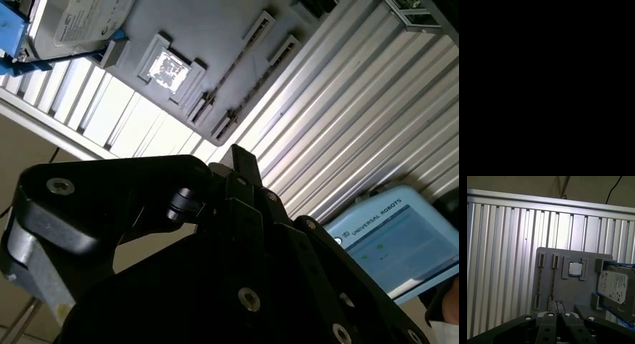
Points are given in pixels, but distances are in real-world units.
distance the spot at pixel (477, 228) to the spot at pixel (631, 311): 39.2 cm
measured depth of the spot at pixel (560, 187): 99.7 cm
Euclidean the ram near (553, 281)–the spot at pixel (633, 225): 27.0 cm
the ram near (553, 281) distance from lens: 36.4 cm
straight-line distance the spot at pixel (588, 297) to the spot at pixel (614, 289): 9.5 cm
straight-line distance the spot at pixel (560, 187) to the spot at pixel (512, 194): 74.7 cm
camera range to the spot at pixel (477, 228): 35.6 cm
